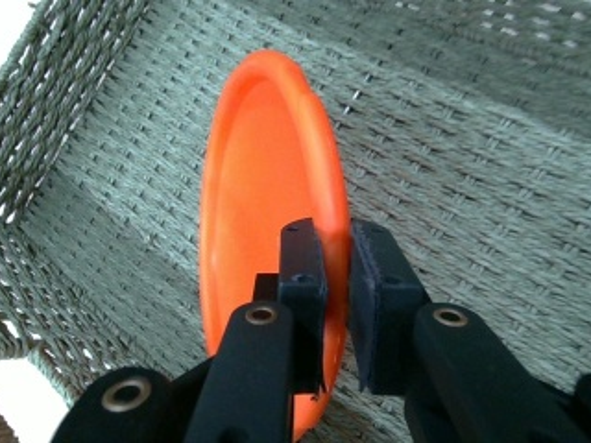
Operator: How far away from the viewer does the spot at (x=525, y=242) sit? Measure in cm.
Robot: 18.4
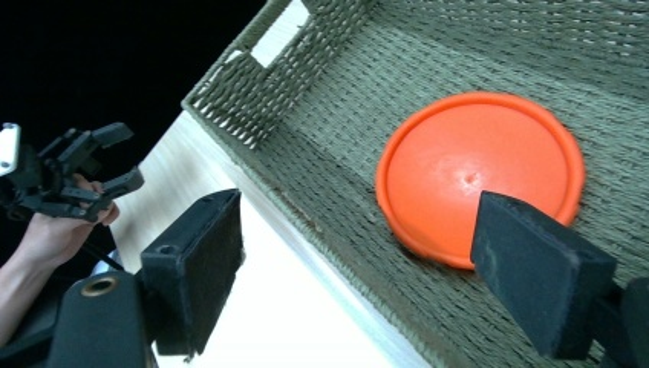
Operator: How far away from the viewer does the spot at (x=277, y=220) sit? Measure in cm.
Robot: 37.5
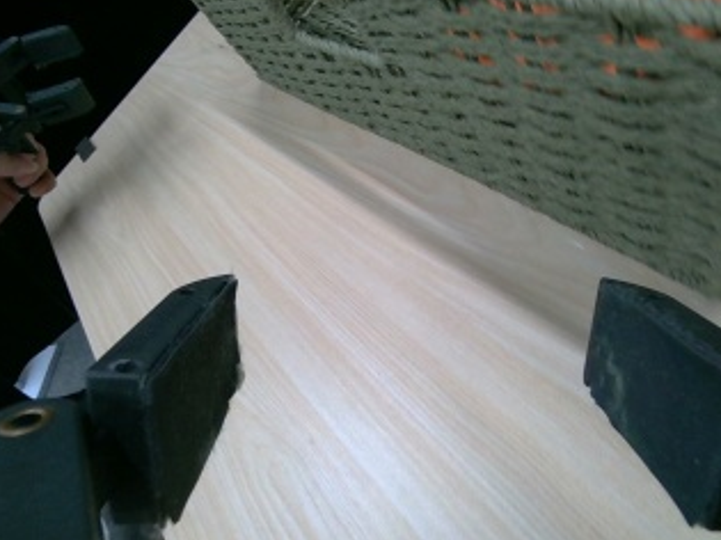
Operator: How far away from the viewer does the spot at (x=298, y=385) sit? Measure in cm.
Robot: 25.9
